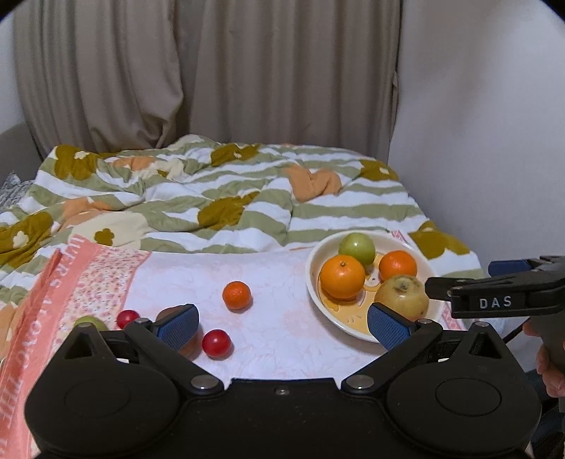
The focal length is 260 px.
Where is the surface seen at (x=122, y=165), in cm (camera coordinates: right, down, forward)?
(-67.0, -33.8, 91.6)

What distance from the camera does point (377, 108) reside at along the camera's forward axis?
1.257 metres

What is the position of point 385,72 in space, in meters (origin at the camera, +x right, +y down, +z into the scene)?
(0.539, -0.908, 1.082)

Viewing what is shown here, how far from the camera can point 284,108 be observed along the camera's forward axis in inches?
49.57

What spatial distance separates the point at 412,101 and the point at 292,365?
1271mm

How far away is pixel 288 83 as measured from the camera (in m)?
1.154

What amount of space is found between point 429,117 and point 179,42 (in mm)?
1220

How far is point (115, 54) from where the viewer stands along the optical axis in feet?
2.710

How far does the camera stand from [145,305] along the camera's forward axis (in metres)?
0.322

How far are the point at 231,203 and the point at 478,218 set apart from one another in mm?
853

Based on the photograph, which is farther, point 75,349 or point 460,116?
point 460,116

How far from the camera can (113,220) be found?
0.696 m

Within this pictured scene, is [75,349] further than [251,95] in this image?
No

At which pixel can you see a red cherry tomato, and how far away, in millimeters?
(216, 343), 269 millimeters

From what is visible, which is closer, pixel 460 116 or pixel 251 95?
pixel 460 116

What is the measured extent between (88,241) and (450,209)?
1162 millimetres

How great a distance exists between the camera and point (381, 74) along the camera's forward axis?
1.111 meters

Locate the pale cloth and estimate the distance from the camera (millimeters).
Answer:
(283, 339), 302 millimeters

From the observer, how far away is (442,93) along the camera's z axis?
0.796 metres

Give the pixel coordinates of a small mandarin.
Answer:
[237, 295]
